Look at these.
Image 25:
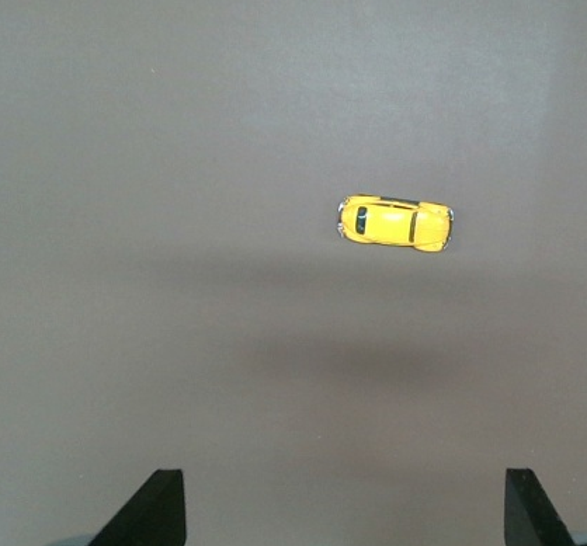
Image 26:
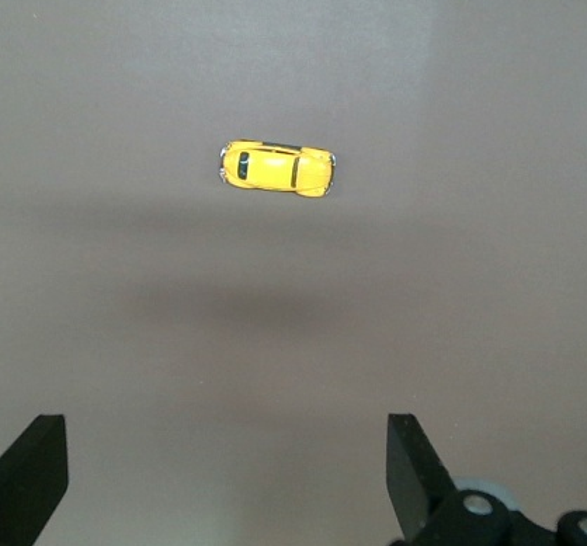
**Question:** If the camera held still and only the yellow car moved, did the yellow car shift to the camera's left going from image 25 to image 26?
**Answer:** Yes.

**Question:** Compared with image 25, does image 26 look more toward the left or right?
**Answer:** Right.

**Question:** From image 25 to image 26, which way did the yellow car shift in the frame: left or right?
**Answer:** Left.

